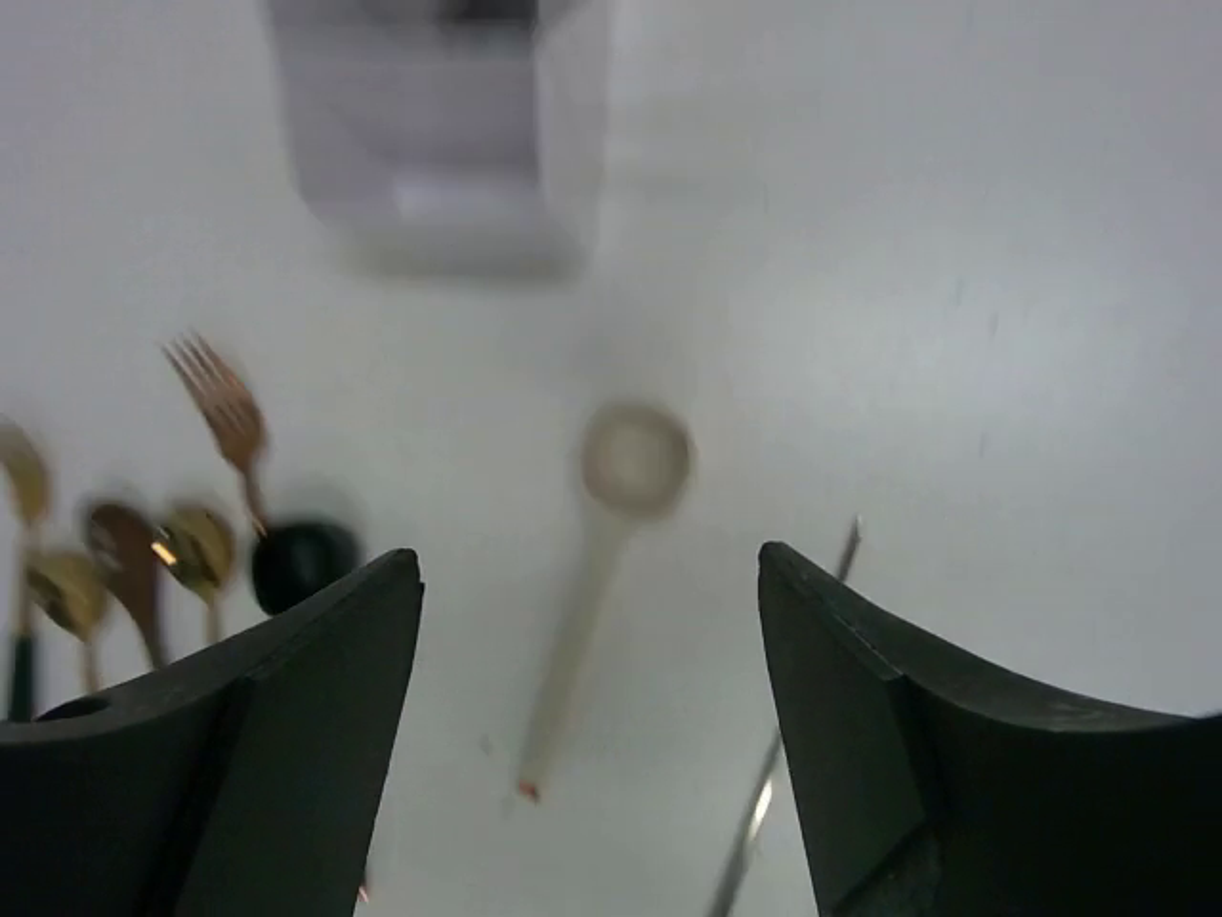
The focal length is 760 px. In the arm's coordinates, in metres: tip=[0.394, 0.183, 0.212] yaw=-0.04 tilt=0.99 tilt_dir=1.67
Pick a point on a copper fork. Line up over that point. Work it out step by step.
Copper fork: at (231, 411)
Spot straight below the gripper: (693, 550)
Offset right in the picture ≈ -0.211 m
Offset up in the picture ≈ 0.067 m
Picture right, in the arm's axes = (cos(yaw), sin(yaw)) = (cos(-0.04), sin(-0.04)) = (0.999, -0.040)
Picture up, in the arm's axes = (-sin(yaw), cos(yaw)) = (0.040, 0.999)
Move = offset right × picture right + offset up × picture up = -0.211 × (0.999, -0.040) + 0.067 × (0.040, 0.999) = (-0.208, 0.075) m
Goal = tip + move = (0.394, 0.183) + (-0.208, 0.075) = (0.186, 0.258) m
Distance to move = √((-0.208)² + 0.075²) = 0.221 m
Lined up before the move (within 0.02 m)? 0.221 ≥ 0.02, so no
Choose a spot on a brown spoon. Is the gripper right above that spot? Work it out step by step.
Brown spoon: at (121, 535)
Spot straight below the gripper: (693, 550)
Offset right in the picture ≈ -0.267 m
Offset up in the picture ≈ 0.009 m
Picture right, in the arm's axes = (cos(yaw), sin(yaw)) = (cos(-0.04), sin(-0.04)) = (0.999, -0.040)
Picture up, in the arm's axes = (-sin(yaw), cos(yaw)) = (0.040, 0.999)
Move = offset right × picture right + offset up × picture up = -0.267 × (0.999, -0.040) + 0.009 × (0.040, 0.999) = (-0.266, 0.020) m
Goal = tip + move = (0.394, 0.183) + (-0.266, 0.020) = (0.128, 0.203) m
Distance to move = √((-0.266)² + 0.020²) = 0.267 m
Lined up (within 0.02 m)? 0.267 ≥ 0.02, so no
